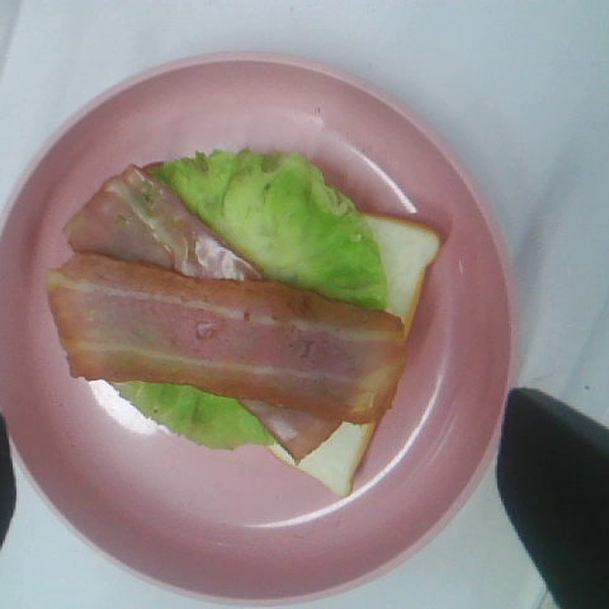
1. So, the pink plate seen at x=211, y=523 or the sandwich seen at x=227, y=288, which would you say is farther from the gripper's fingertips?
pink plate
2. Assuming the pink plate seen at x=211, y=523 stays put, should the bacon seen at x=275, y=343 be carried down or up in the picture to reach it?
down
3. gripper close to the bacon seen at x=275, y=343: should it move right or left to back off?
left
